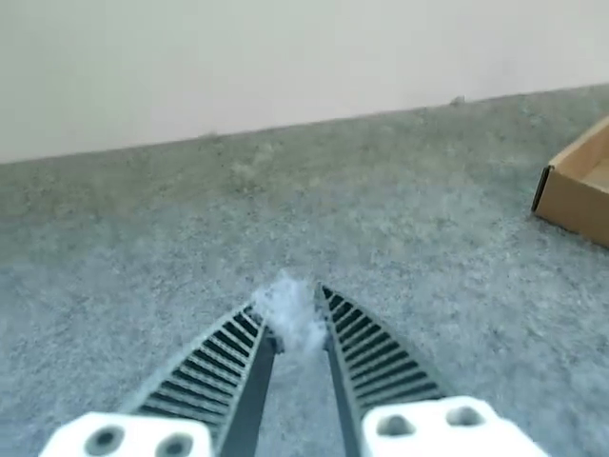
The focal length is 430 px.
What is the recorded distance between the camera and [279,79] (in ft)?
1.388

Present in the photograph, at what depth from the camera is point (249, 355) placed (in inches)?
4.08

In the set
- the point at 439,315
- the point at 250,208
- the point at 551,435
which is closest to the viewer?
the point at 551,435

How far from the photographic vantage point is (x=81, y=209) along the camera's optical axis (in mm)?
370

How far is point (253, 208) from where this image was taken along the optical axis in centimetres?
35.1

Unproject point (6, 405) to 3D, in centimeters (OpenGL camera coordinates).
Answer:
(-15.9, -9.6, -22.9)

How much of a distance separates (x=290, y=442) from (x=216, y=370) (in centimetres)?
12.7

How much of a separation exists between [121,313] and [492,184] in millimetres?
293

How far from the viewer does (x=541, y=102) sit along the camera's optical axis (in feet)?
1.480

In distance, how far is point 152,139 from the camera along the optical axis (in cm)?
44.8

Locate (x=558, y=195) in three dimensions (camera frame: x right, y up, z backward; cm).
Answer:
(17.2, 2.0, -29.1)

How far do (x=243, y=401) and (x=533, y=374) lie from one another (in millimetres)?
186

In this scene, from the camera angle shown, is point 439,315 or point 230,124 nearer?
point 439,315

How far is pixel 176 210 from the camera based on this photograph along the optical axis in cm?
35.7

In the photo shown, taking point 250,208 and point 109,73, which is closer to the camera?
point 250,208

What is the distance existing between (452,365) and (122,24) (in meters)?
0.373

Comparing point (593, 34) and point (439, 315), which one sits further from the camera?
point (593, 34)

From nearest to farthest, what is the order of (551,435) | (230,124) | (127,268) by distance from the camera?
(551,435) < (127,268) < (230,124)

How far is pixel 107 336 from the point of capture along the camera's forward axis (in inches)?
10.24

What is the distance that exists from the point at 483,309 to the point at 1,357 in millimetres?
286

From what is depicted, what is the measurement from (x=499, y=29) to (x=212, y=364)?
0.441m

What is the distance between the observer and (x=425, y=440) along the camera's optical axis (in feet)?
0.232

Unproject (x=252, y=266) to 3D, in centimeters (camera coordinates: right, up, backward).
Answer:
(-3.5, -2.8, -29.8)
